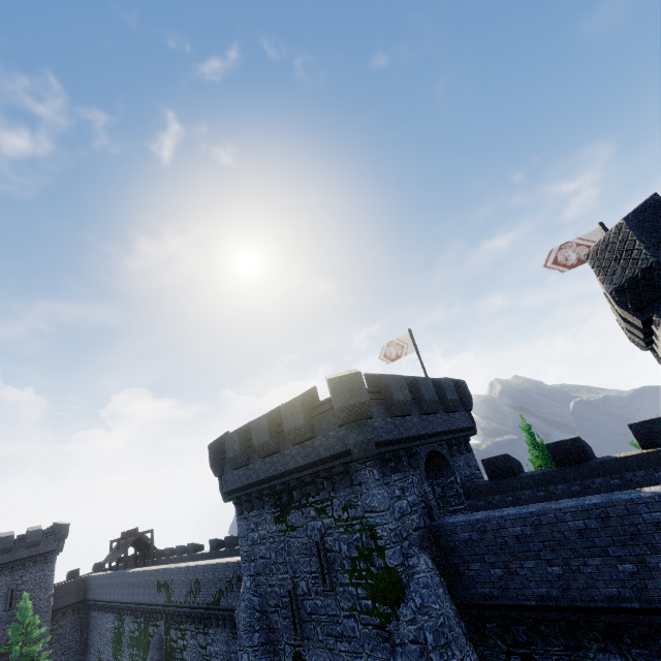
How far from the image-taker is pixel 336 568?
12.7 meters

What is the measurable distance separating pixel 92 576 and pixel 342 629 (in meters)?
47.1

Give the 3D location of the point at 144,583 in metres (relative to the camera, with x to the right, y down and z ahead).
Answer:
(-17.38, 23.54, 30.81)

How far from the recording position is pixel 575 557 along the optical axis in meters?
10.0

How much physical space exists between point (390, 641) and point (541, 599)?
4.99 m

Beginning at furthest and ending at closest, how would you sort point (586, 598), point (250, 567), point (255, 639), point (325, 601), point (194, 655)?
point (194, 655), point (250, 567), point (255, 639), point (325, 601), point (586, 598)

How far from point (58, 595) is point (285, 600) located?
47.1 metres

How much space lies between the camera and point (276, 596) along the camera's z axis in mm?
14758

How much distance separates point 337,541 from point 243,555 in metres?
6.95

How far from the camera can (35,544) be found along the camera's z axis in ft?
131

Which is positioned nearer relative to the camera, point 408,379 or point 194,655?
point 408,379

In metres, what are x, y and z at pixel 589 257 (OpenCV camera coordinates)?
(6.57, -1.85, 8.39)

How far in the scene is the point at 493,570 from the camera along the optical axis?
452 inches

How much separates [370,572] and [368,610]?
1.23 metres

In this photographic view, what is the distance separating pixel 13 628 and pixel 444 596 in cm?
4364

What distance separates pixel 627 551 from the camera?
9.27 m

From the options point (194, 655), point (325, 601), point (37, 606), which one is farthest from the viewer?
point (37, 606)

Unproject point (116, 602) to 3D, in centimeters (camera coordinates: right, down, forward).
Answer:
(-2278, 2892, 3512)

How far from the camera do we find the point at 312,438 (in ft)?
45.2

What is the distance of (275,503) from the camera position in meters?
15.5

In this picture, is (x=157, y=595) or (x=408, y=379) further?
(x=157, y=595)

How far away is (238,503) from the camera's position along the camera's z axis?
17359 millimetres
